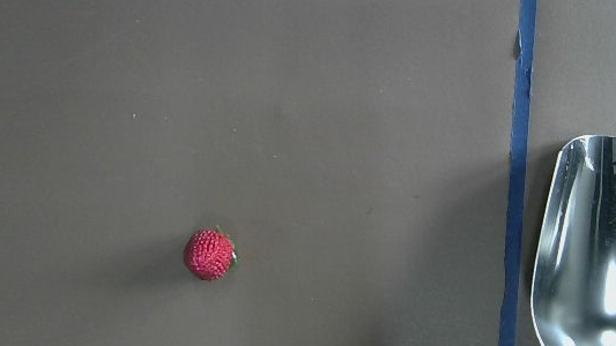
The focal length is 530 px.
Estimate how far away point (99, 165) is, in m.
0.368
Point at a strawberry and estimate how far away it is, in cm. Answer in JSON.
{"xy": [209, 254], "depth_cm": 33.4}
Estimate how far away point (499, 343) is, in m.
0.341
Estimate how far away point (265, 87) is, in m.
0.355
